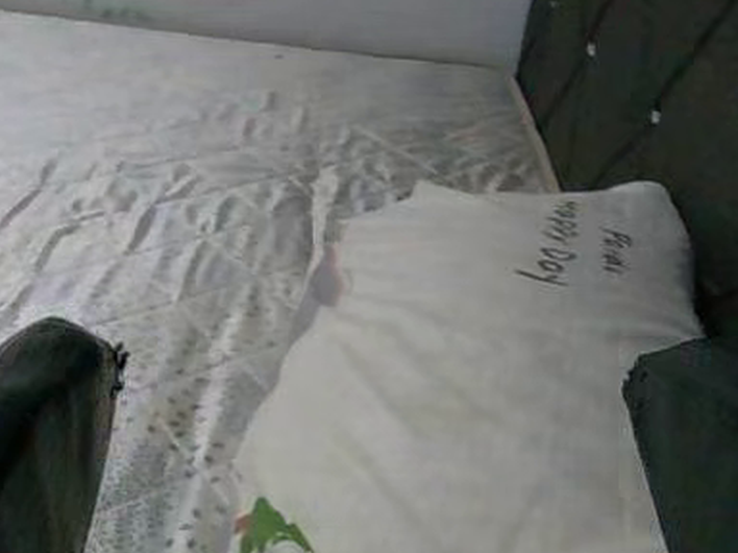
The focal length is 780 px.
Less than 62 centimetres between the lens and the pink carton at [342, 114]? There isn't a pink carton in this view.
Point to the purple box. I can't answer that: there isn't a purple box in the photo.
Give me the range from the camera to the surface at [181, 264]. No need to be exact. 81 centimetres.
